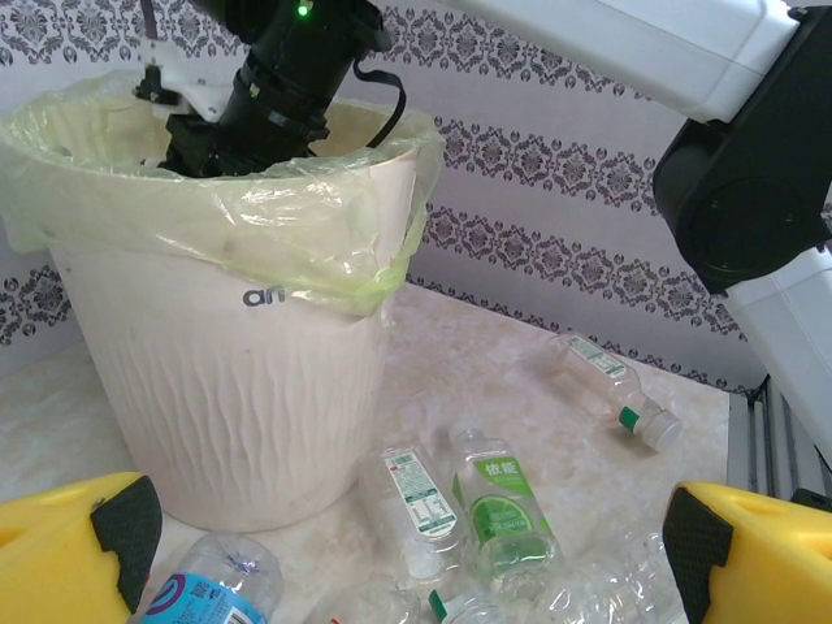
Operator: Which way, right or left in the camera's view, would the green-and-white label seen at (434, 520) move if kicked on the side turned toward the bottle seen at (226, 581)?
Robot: right
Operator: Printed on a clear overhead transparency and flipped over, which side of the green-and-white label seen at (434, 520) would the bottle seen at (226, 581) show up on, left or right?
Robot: right
